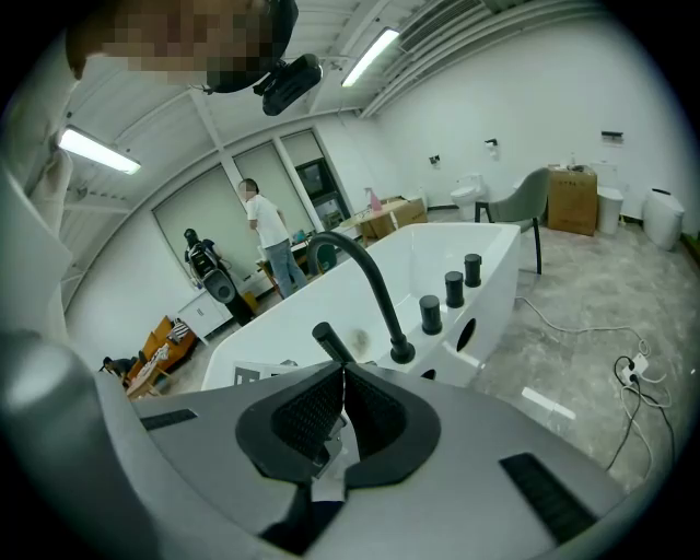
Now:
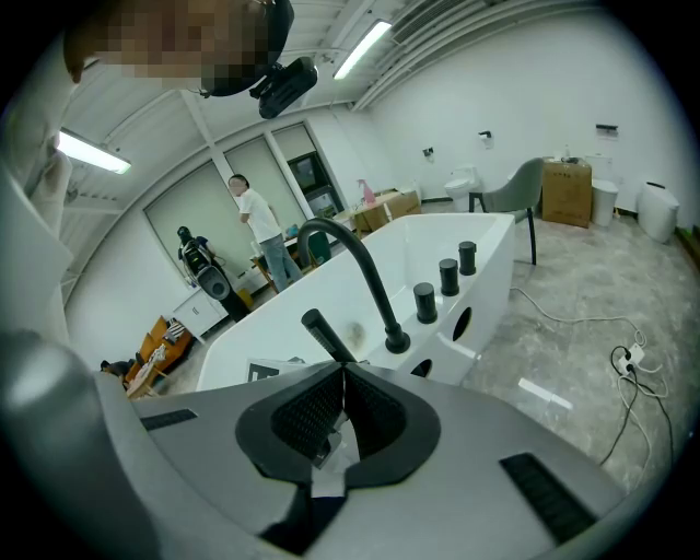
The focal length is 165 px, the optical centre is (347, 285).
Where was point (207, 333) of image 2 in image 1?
[210, 334]
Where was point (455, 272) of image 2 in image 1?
[460, 285]
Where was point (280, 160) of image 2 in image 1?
[288, 165]
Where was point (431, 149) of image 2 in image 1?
[437, 156]
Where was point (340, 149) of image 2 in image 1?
[347, 156]
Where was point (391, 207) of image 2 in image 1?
[397, 214]
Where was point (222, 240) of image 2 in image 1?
[229, 242]
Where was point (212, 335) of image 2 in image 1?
[216, 337]
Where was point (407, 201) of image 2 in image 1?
[413, 209]
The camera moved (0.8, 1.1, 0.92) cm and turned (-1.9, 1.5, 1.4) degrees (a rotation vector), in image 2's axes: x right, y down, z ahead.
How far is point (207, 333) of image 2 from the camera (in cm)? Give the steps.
Same point in image 1: (210, 334)
Lens distortion: too large to triangulate
Estimated depth ≈ 234.1 cm
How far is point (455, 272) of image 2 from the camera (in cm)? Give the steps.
Same point in image 1: (460, 285)
Lens distortion: too large to triangulate
Estimated depth ≈ 33.8 cm
